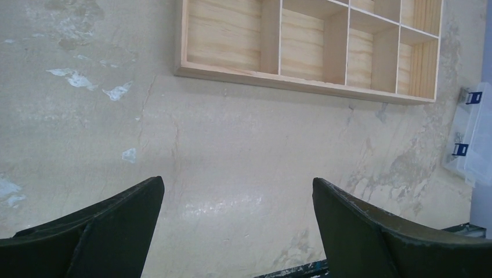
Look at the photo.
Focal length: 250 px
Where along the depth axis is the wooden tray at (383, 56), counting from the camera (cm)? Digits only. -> 41.0
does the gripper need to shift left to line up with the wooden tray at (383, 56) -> no
